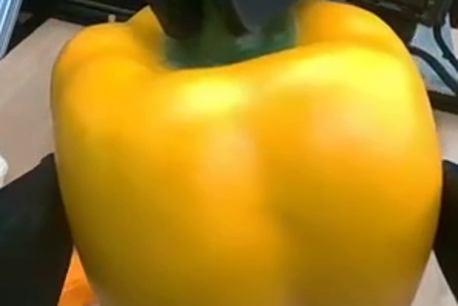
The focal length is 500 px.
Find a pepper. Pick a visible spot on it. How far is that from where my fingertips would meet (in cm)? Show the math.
Where the fingertips would meet: pixel (259, 181), depth ≈ 10.9 cm
Pepper: pixel (249, 166), depth ≈ 7.7 cm
Ahead = object depth − fingertip depth = 7.7 − 10.9 = -3.2 cm
Right of the fingertips ≈ -0.5 cm
Down from the fingertips ≈ -0.8 cm
Total distance = √(ahead² + right² + down²) = √((-3.2)² + (-0.5)² + (-0.8)²) = 3.3 cm
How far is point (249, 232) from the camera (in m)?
0.078
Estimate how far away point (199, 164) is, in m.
0.075
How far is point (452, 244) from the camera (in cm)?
9.5
